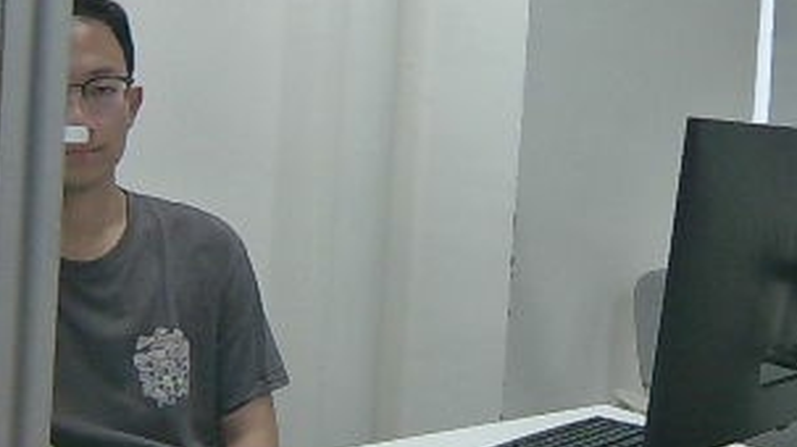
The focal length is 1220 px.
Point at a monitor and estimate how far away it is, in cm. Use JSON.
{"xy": [779, 201], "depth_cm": 118.3}
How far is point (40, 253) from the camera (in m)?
0.568
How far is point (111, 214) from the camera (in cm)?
152.8
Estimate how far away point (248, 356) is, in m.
1.626
